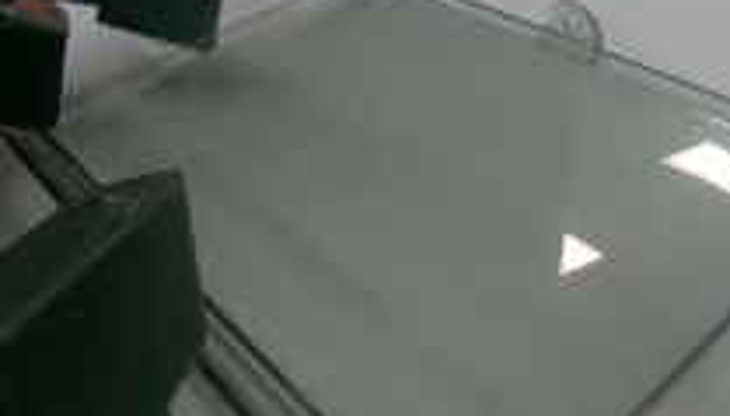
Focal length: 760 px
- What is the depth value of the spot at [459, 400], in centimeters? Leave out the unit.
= 16.4
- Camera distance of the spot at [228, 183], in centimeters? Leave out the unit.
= 24.1
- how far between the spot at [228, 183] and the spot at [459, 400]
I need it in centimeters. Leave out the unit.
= 11.0
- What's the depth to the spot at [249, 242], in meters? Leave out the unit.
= 0.221
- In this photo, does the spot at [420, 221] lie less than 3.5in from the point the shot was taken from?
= no
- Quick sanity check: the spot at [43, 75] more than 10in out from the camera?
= no
